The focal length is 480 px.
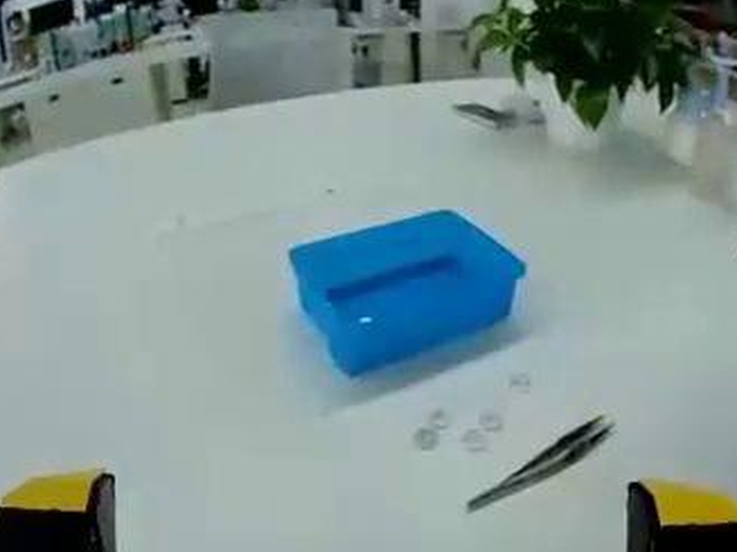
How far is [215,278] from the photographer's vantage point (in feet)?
1.553

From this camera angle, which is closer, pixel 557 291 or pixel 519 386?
pixel 519 386

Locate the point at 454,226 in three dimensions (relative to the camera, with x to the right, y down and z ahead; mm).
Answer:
(84, -48, 459)

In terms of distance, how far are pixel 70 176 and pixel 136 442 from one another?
671 mm

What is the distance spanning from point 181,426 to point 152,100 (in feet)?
8.057

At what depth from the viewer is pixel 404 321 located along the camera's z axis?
0.346 m

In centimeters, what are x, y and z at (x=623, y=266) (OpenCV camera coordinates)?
(27.3, -0.7, 46.1)

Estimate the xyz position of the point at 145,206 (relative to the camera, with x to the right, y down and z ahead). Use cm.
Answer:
(-32.0, -9.7, 62.6)

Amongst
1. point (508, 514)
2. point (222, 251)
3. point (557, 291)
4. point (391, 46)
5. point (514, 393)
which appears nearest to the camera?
point (508, 514)

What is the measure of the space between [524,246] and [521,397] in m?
0.217

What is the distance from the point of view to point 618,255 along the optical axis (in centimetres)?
47.9

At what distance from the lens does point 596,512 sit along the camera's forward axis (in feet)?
0.808

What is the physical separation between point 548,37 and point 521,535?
0.701 meters

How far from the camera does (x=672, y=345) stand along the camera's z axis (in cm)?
35.7

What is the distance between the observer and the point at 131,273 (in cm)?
48.3

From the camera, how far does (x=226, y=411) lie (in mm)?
331

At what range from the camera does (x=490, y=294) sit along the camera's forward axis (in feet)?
1.230

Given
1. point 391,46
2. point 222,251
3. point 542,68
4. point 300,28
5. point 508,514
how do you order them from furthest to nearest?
point 391,46 → point 300,28 → point 542,68 → point 222,251 → point 508,514

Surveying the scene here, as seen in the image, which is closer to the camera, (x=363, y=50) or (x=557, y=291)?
(x=557, y=291)

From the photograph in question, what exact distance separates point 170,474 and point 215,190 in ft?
1.505

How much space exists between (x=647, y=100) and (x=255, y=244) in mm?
1150

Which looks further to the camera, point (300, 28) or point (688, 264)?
point (300, 28)

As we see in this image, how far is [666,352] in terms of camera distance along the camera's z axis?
13.88 inches
